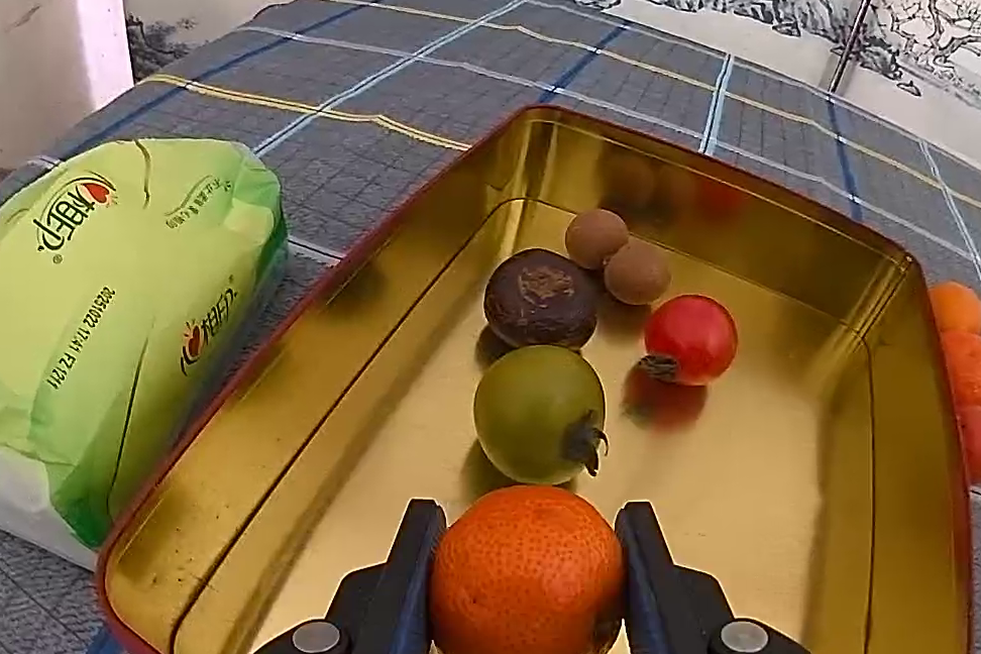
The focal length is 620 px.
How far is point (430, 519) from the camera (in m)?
0.10
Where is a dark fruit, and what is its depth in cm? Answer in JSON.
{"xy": [542, 299], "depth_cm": 19.6}
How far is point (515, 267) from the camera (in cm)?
20.1
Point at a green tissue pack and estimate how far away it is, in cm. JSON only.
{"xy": [73, 332], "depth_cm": 11.6}
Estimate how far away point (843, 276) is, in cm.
23.5
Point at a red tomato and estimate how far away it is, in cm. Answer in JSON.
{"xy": [690, 339], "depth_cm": 19.4}
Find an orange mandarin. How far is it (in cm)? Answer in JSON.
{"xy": [527, 589], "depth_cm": 9.0}
